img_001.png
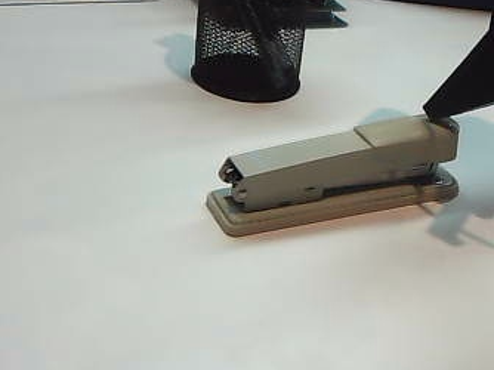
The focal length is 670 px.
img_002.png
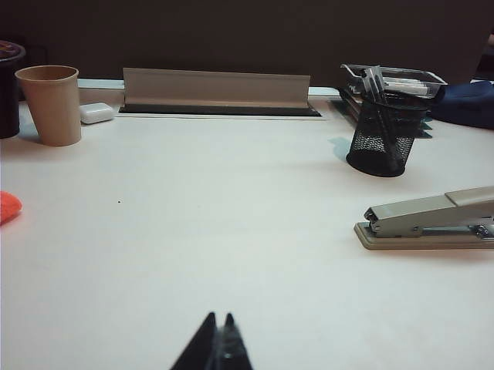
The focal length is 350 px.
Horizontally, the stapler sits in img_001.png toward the right.
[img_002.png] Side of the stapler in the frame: right.
